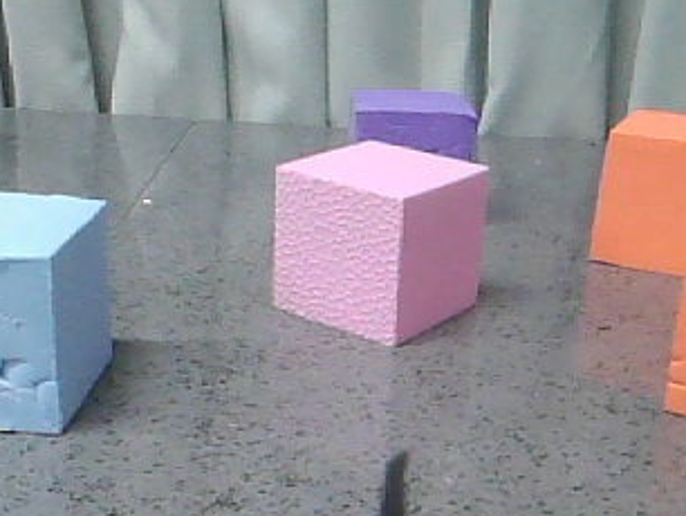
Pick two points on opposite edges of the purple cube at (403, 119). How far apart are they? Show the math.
Real size ≈ 6.0 cm
Endpoints: (353, 115), (475, 127)
Size in the image = √((475 - 353)² + (127 - 115)²) = 123 px
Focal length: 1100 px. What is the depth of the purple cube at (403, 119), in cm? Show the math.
Depth = focal length · real size / size in the image = 1100 · 6.0 / 123 = 53.7 cm
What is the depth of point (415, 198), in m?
0.402
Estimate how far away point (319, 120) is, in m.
0.767
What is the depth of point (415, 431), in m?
0.357
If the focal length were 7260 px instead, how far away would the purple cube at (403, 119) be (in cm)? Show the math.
Depth = focal length · real size / size in the image = 7260 · 6.0 / 123 = 354.1 cm
